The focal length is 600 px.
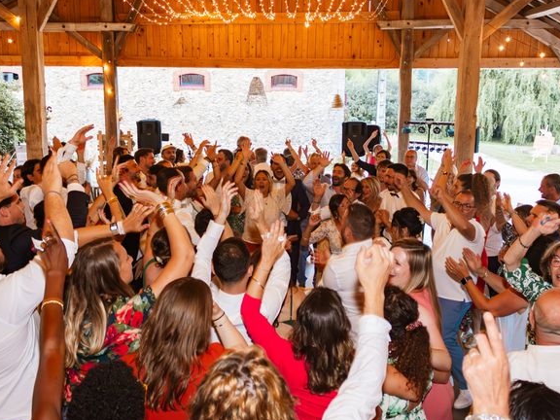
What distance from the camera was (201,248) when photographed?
2.80 m

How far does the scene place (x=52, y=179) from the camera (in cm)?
246

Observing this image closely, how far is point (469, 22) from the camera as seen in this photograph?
23.5 ft

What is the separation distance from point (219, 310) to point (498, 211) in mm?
3406

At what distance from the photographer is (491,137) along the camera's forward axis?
19.7 m

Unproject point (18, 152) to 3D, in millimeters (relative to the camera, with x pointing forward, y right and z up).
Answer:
(12631, -5495, 1217)

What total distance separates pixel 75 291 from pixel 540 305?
1.73 meters

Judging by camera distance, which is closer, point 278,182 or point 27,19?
point 278,182

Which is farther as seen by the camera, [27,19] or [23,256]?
[27,19]

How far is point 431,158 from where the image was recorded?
1962cm

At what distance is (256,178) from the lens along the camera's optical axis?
575 centimetres

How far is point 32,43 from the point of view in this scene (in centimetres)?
813

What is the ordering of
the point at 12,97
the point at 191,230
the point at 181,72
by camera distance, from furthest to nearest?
the point at 181,72
the point at 12,97
the point at 191,230

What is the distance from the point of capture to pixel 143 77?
17082 mm

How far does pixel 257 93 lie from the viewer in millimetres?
17313

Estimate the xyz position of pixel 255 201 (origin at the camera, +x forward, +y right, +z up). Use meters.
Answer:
(3.10, -0.13, 0.04)

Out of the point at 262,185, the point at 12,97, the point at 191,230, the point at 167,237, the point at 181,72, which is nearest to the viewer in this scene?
the point at 167,237

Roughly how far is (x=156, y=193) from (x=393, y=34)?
30.1ft

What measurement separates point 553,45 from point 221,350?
35.8ft

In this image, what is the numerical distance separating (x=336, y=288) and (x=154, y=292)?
3.35 feet

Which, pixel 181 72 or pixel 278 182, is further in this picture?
pixel 181 72

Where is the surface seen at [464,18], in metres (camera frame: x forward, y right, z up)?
(7.36, 2.26, 2.35)

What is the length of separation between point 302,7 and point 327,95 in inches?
239
